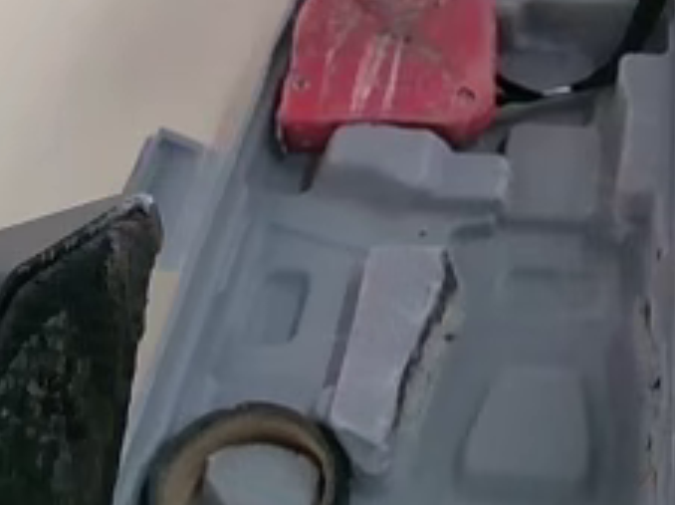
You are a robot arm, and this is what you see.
> If you kept only the pixel columns with index below width / 2, would the black tape roll still be visible?
yes
> Poking the black tape roll so it moves away from the image's vertical centre line: left or right side?
right
